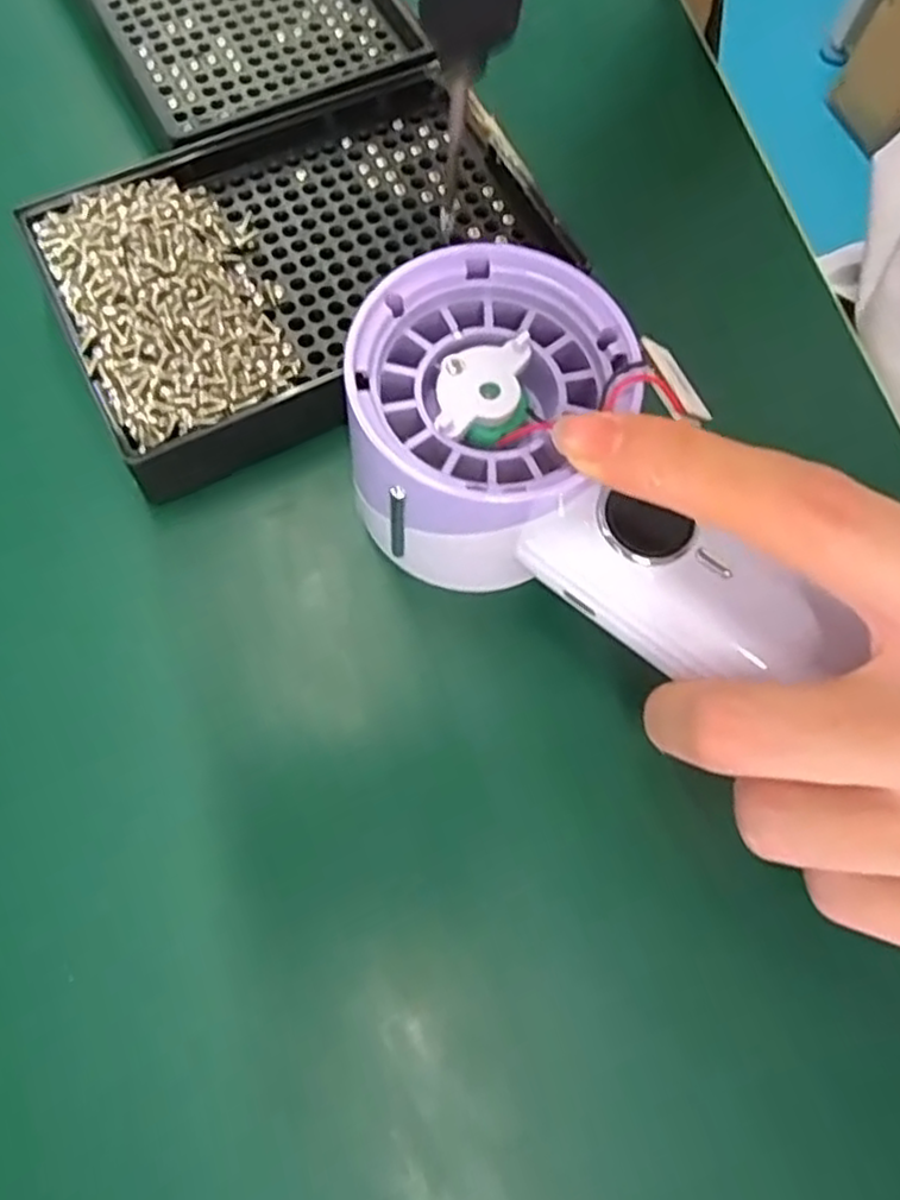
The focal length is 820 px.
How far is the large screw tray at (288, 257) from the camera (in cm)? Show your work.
Edges: (81, 361), (523, 163)
Real size ≈ 13.4 cm
Apparent size = √((523 − 81)² + (361 − 163)²) = 484 px
Depth = focal length × real size / apparent size = 820 × 13.4 / 484 = 22.7 cm
